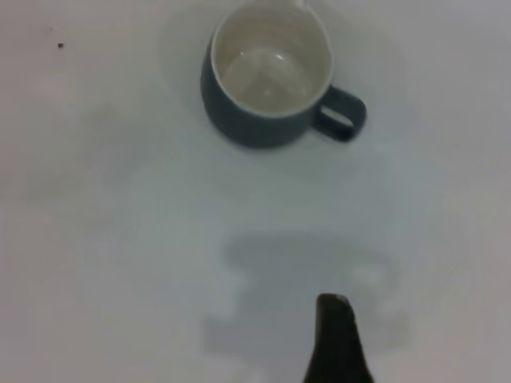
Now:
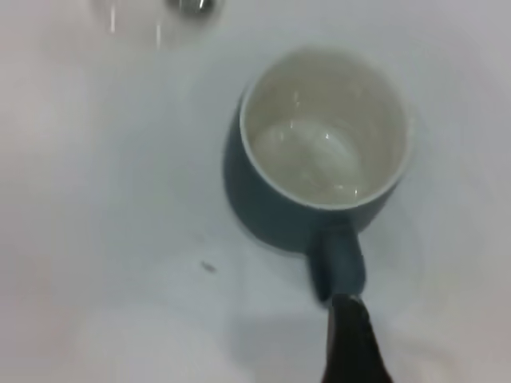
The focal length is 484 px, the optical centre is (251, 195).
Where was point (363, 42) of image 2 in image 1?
out of view
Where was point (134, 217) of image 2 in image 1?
out of view
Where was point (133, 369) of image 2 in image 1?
[34, 137]
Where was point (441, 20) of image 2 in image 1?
out of view
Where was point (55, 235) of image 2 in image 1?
out of view
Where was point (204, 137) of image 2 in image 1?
out of view
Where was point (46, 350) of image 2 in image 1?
out of view
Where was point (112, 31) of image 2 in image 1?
out of view
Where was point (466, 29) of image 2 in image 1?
out of view
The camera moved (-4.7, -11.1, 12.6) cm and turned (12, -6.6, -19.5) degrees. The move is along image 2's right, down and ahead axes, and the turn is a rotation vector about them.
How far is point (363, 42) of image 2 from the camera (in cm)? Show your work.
Match in image 1: out of view, so can't triangulate
Depth by eye ≈ 33.7 cm
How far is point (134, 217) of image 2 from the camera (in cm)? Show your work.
Match in image 1: out of view, so can't triangulate
Depth by eye ≈ 29.9 cm
